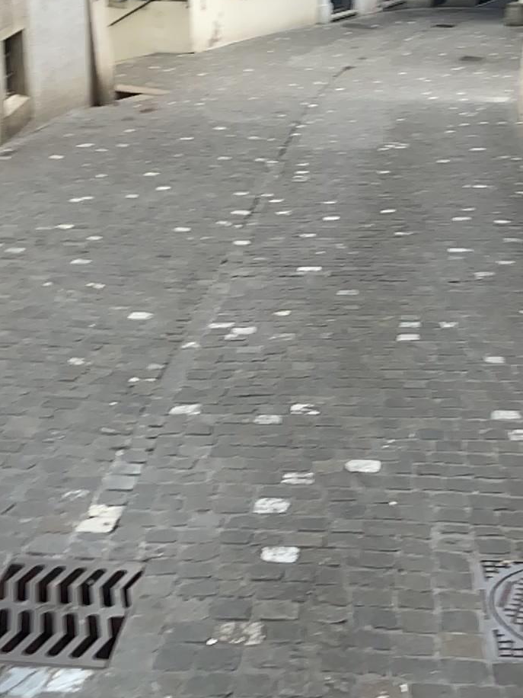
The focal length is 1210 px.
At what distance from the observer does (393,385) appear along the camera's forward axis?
4.61 metres

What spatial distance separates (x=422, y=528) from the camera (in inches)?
138

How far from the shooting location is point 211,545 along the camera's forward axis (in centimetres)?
342

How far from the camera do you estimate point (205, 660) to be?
287 cm

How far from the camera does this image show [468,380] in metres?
4.66
